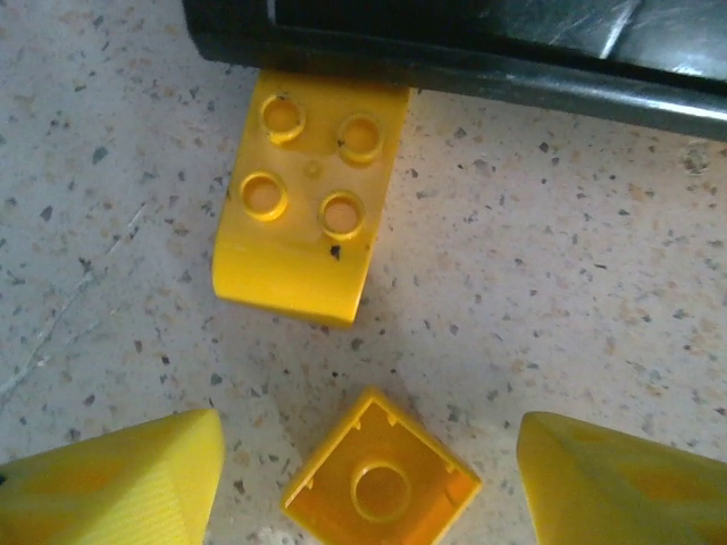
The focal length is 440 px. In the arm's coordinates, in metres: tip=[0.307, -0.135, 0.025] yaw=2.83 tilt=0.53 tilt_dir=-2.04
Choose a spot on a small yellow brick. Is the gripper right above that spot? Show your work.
Small yellow brick: pixel (381, 491)
Going straight down, the gripper lands at: (368, 430)
Error right in the picture ≈ 0.003 m
Error up in the picture ≈ -0.014 m
Picture right, in the arm's axes = (cos(yaw), sin(yaw)) = (cos(2.83), sin(2.83)) = (-0.952, 0.307)
Picture up, in the arm's axes = (-sin(yaw), cos(yaw)) = (-0.307, -0.952)
Move = error right × picture right + error up × picture up = 0.003 × (-0.952, 0.307) + (-0.014) × (-0.307, -0.952) = (0.001, 0.014) m
Goal = tip + move = (0.307, -0.135) + (0.001, 0.014) = (0.308, -0.121) m
Length of the move = √(0.001² + 0.014²) = 0.014 m
Lined up (within 0.02 m)? 0.014 < 0.02, so yes
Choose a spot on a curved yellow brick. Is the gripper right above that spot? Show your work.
Curved yellow brick: pixel (304, 216)
Going straight down, the gripper lands at: (368, 430)
Error right in the picture ≈ -0.013 m
Error up in the picture ≈ 0.045 m
Picture right, in the arm's axes = (cos(yaw), sin(yaw)) = (cos(2.83), sin(2.83)) = (-0.952, 0.307)
Picture up, in the arm's axes = (-sin(yaw), cos(yaw)) = (-0.307, -0.952)
Move = error right × picture right + error up × picture up = -0.013 × (-0.952, 0.307) + 0.045 × (-0.307, -0.952) = (-0.001, -0.047) m
Goal = tip + move = (0.307, -0.135) + (-0.001, -0.047) = (0.306, -0.182) m
Length of the move = √((-0.001)² + (-0.047)²) = 0.047 m
Lined up (within 0.02 m)? 0.047 ≥ 0.02, so no
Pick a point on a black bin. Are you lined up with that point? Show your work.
Black bin: pixel (454, 51)
Going straight down, the gripper lands at: (368, 430)
Error right in the picture ≈ 0.015 m
Error up in the picture ≈ 0.072 m
Picture right, in the arm's axes = (cos(yaw), sin(yaw)) = (cos(2.83), sin(2.83)) = (-0.952, 0.307)
Picture up, in the arm's axes = (-sin(yaw), cos(yaw)) = (-0.307, -0.952)
Move = error right × picture right + error up × picture up = 0.015 × (-0.952, 0.307) + 0.072 × (-0.307, -0.952) = (-0.036, -0.064) m
Goal = tip + move = (0.307, -0.135) + (-0.036, -0.064) = (0.271, -0.199) m
Length of the move = √((-0.036)² + (-0.064)²) = 0.073 m
Lined up (within 0.02 m)? 0.073 ≥ 0.02, so no
